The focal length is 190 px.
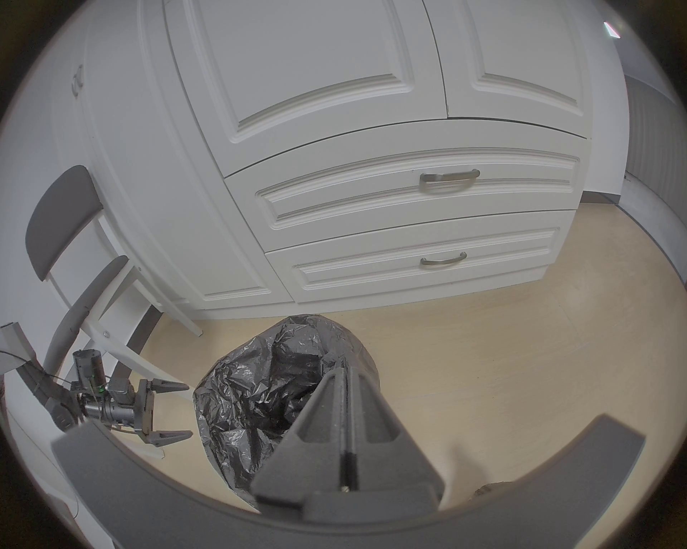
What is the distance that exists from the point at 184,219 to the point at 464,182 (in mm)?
601

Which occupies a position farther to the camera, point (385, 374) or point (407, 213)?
point (385, 374)

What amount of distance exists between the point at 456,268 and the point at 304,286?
38.8 centimetres

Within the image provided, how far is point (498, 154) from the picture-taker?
22.8 cm

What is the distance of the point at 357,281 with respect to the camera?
1.505 feet

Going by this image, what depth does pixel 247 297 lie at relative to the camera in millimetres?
528

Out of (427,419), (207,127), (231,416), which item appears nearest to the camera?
(231,416)

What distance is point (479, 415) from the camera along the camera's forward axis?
0.893 ft

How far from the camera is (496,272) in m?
0.411

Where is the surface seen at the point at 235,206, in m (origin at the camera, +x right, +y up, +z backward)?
(-0.218, 0.139, -0.329)

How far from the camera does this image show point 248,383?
0.228 meters

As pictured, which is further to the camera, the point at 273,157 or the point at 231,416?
the point at 273,157

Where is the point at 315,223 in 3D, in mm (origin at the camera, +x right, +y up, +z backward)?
(-55, 101, -353)

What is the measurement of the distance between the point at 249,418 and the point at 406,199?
43.1 centimetres

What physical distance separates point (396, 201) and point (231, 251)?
0.389m

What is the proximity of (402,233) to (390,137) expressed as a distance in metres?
0.180

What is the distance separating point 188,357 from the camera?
561mm

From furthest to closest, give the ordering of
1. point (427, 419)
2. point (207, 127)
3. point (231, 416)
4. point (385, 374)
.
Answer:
point (385, 374)
point (427, 419)
point (207, 127)
point (231, 416)

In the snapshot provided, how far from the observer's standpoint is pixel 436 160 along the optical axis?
0.843 ft

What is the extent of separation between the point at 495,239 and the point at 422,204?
0.691ft

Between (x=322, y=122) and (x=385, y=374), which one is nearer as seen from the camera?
(x=322, y=122)

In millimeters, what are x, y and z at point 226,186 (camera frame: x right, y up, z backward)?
(-225, 171, -298)

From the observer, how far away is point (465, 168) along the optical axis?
0.255m
